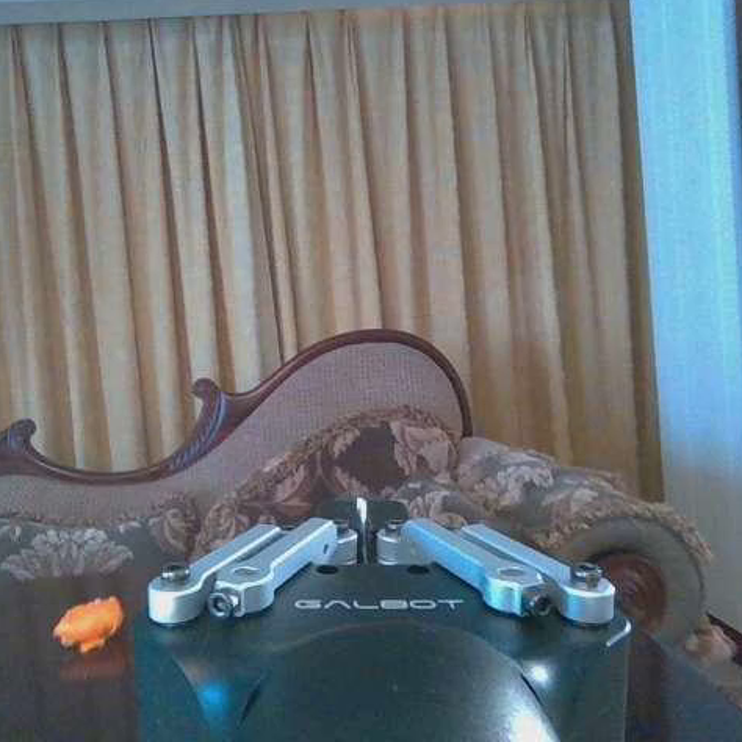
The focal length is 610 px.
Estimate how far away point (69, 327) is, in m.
2.334
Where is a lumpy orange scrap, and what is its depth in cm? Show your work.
Location: (90, 623)
Opposite edges: (73, 605), (107, 640)
Size in pixels = sqrt((107 - 73)^2 + (640 - 605)^2) = 49 px
Actual size ≈ 4.2 cm
Distance = focal length * actual size / size in pixels = 610 * 4.2 / 49 = 52.3 cm
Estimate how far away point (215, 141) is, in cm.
234.5
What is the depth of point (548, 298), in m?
2.459
